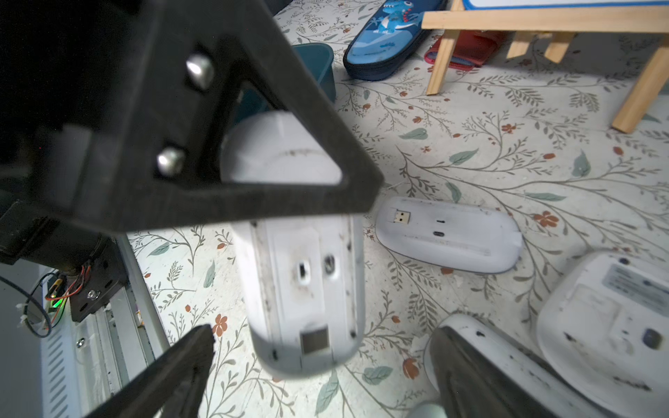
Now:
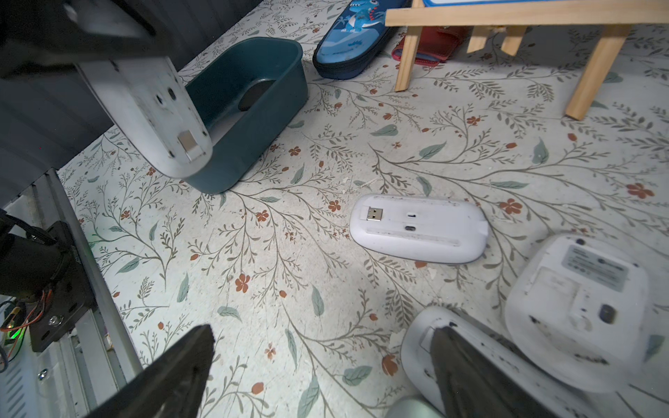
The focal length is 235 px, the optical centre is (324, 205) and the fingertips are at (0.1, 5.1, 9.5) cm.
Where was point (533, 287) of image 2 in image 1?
[569, 304]
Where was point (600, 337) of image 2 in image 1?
[642, 361]
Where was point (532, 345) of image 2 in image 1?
[566, 363]
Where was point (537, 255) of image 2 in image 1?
[574, 271]
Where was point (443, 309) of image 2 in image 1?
[469, 318]
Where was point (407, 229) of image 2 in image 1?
[436, 234]
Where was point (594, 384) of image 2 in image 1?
[635, 410]
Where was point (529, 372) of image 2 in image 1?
[561, 390]
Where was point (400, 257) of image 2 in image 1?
[425, 262]
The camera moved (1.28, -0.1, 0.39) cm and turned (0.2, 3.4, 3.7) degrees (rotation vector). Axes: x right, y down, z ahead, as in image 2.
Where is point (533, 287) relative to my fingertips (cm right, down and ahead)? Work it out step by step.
Same point in image 1: (569, 304)
Lens distortion: small
With the camera's turn undone = (569, 304) rotated by (-0.2, -3.4, -3.7) degrees = (547, 285)
Parallax in x = 547 − 533 = 14 px
Pixels from centre = 547 − 324 = 223 px
Depth = (focal length × move right − pixels from centre × move ahead) ÷ parallax = (235 × 1.28 − 223 × 0.39) ÷ 14 = (300.8 − 86.97) ÷ 14 = 213.83 ÷ 14 = 15.3 cm
Right of the camera ≈ 13.7 cm
Down from the camera ≈ 5.0 cm
From the fingertips = (right, down, depth) − fingertips = (13.7, 5.0, 15.3) − (0.1, 5.1, 9.5) = (13.6, -0.1, 5.8) cm
Would closing now pinch that exact spot? no
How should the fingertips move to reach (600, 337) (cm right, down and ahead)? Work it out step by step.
Same point in image 1: (642, 361)
Lens distortion: small
With the camera's turn undone = (642, 361) rotated by (-0.2, -3.4, -3.7) degrees = (614, 332)
Parallax in x = 614 − 600 = 14 px
Pixels from centre = 614 − 324 = 290 px
Depth = (focal length × move right − pixels from centre × move ahead) ÷ parallax = (235 × 1.28 − 290 × 0.39) ÷ 14 = (300.8 − 113.1) ÷ 14 = 187.7 ÷ 14 = 13.4 cm
Right of the camera ≈ 15.8 cm
Down from the camera ≈ 7.0 cm
From the fingertips = (right, down, depth) − fingertips = (15.8, 7.0, 13.4) − (0.1, 5.1, 9.5) = (15.7, 1.9, 3.9) cm
Would closing now pinch that exact spot? no
